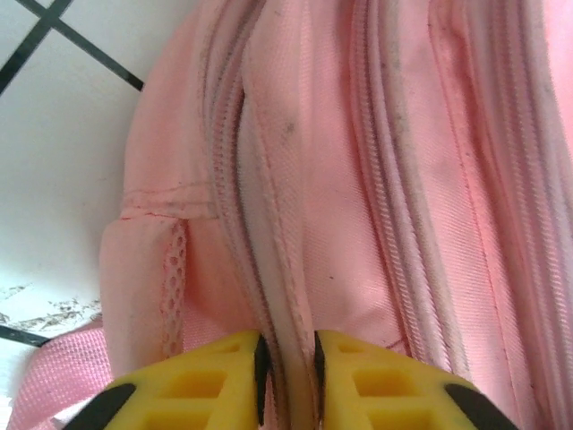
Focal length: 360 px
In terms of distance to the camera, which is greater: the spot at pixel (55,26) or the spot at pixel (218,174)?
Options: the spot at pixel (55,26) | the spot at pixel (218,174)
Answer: the spot at pixel (55,26)
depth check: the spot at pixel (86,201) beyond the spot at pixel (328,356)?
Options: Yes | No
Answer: Yes
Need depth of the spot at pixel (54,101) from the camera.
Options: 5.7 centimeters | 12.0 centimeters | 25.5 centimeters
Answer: 12.0 centimeters
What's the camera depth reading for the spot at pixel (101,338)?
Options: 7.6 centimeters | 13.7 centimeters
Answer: 13.7 centimeters
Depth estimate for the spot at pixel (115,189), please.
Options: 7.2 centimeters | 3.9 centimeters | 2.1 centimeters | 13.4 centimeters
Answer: 13.4 centimeters
